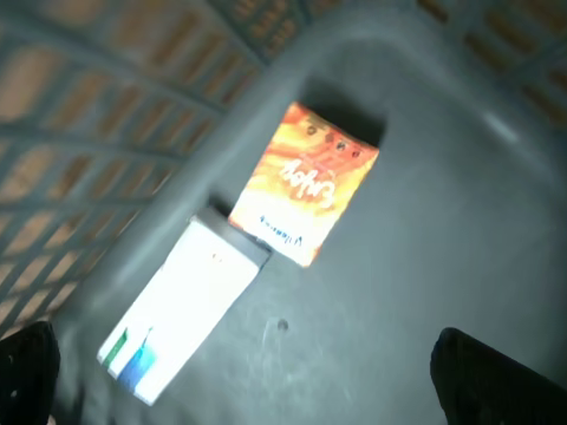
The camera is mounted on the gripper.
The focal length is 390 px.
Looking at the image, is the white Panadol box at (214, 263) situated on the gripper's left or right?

left

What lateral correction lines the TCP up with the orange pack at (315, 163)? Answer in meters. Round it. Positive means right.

0.03

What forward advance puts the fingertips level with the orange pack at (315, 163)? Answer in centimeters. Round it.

12

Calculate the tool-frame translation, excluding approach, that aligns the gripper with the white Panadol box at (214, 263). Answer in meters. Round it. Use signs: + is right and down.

-0.02, 0.05

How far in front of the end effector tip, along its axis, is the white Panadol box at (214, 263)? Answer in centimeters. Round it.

12

